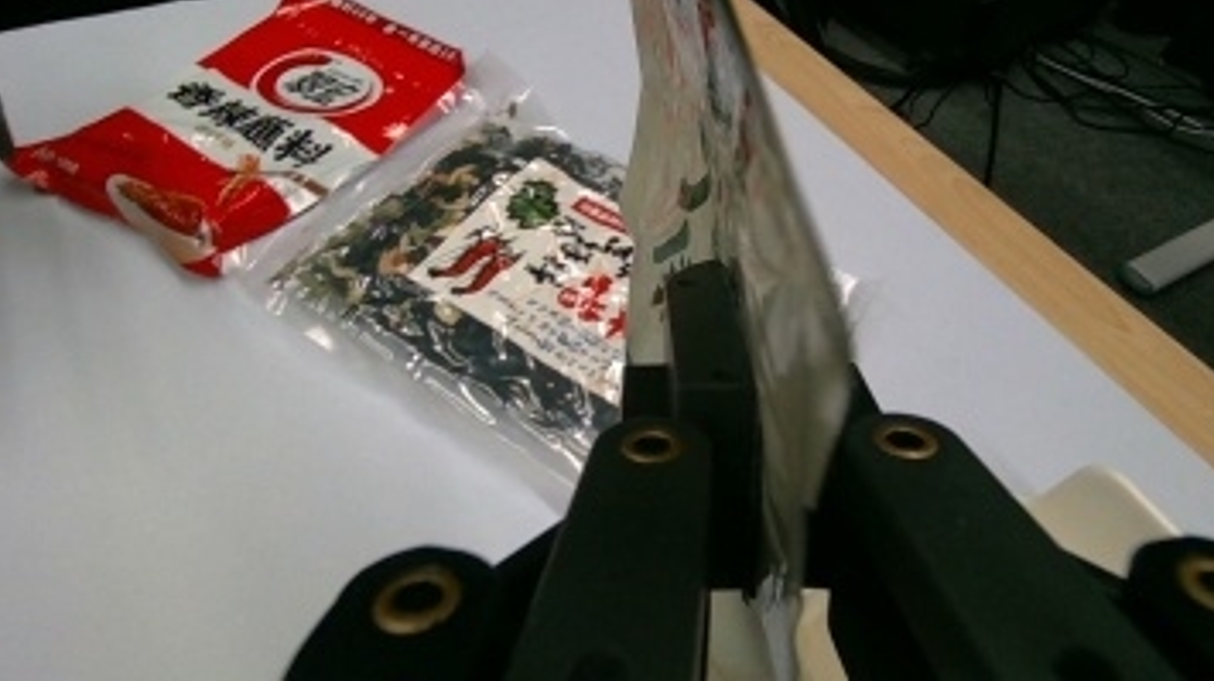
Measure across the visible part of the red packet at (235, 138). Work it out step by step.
Physical span ≈ 20.9 cm
Endpoints: (112, 215), (412, 30)
Apparent span = √((412 − 112)² + (215 − 30)²) = 352 px
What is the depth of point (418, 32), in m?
0.495
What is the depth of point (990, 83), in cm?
173.0
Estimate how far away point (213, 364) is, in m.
0.335
